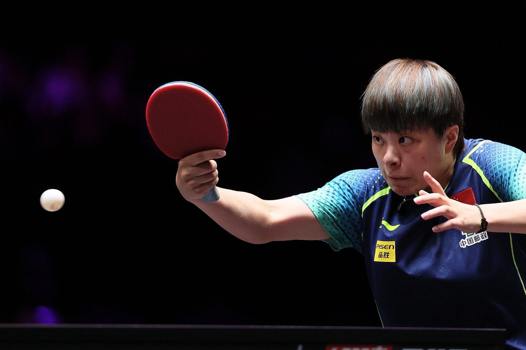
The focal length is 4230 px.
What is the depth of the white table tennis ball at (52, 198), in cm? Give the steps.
Edges: (40, 200), (64, 199)
True span ≈ 5.5 cm
Span in the image = √((64 - 40)² + (200 - 199)²) = 24 px
Distance = focal length · true span / span in the image = 4230 · 5.5 / 24 = 969.4 cm
